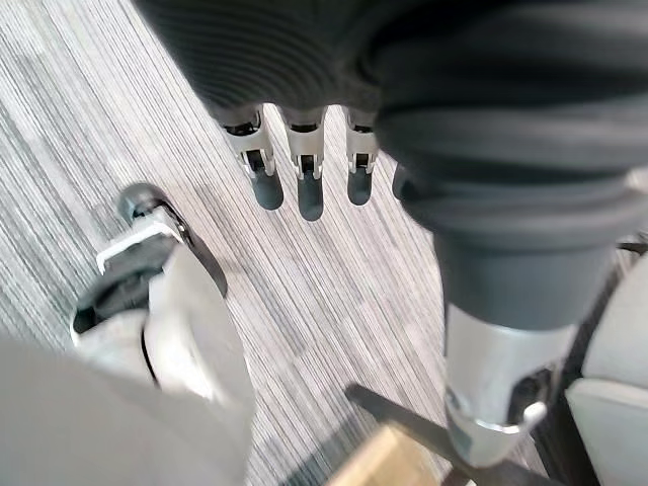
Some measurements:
Q1. depth from camera for pixel (x=136, y=57)
[cm] Answer in JSON.
A1. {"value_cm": 41.6}

Q2. What is the depth value of pixel (x=37, y=112) in cm? Answer in JSON.
A2. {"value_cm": 36.9}

Q3. Please compare pixel (x=25, y=25) and pixel (x=471, y=380) and say which is nearer to the camera. Answer in JSON.
A3. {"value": "pixel (x=471, y=380)"}

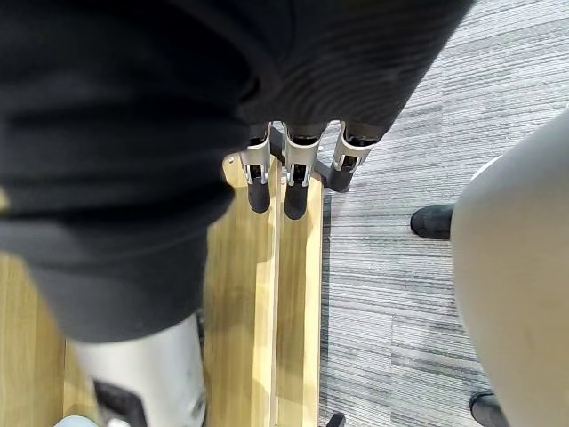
Q4. depth from camera for pixel (x=396, y=350)
[cm] Answer in JSON.
A4. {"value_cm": 53.3}

Q5. What is the depth value of pixel (x=508, y=342) in cm? Answer in JSON.
A5. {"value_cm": 13.7}

Q6. Please compare pixel (x=536, y=401) and pixel (x=479, y=111) and say which is nearer to the camera. Answer in JSON.
A6. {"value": "pixel (x=536, y=401)"}

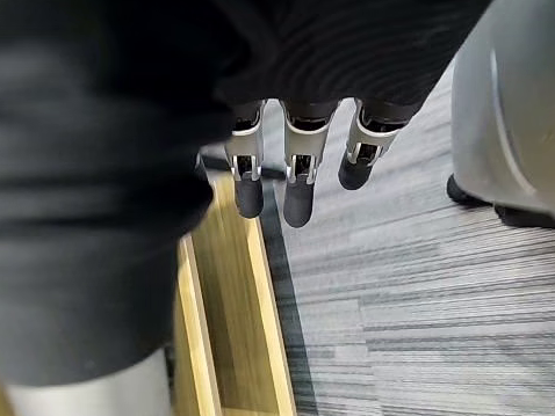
Q7. depth from camera for pixel (x=334, y=263)
[cm] Answer in JSON.
A7. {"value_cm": 66.1}

Q8. What is the depth value of pixel (x=429, y=173) in cm? Answer in JSON.
A8. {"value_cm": 56.2}

Q9. Please compare pixel (x=93, y=208) and pixel (x=396, y=249) and say which is nearer to the camera. Answer in JSON.
A9. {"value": "pixel (x=93, y=208)"}

